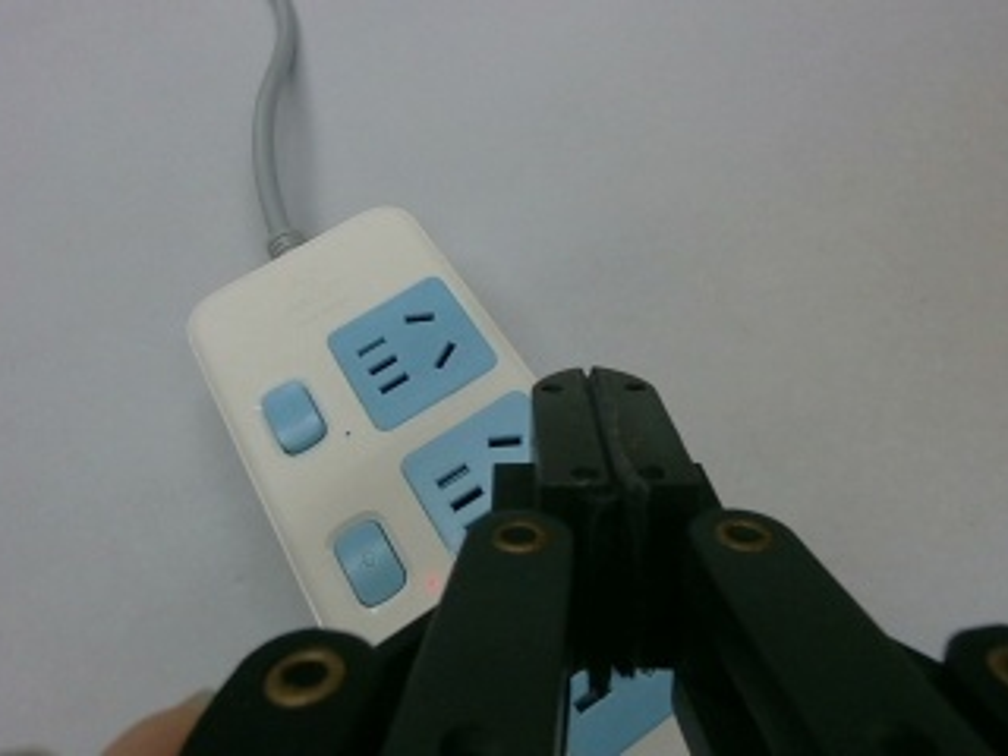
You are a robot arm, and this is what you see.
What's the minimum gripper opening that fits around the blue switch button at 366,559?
11 millimeters
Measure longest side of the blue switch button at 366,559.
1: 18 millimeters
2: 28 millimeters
1
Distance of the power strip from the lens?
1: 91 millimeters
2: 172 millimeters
2
